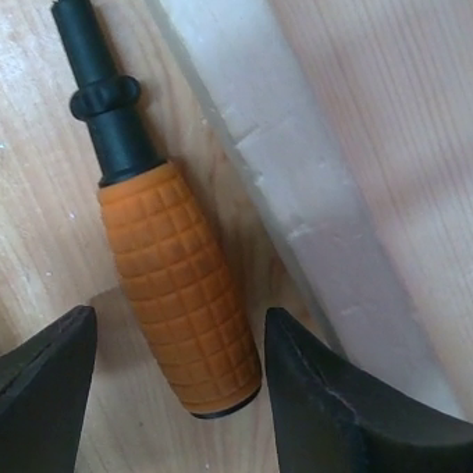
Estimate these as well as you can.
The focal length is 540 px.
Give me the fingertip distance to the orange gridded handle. 0.027m
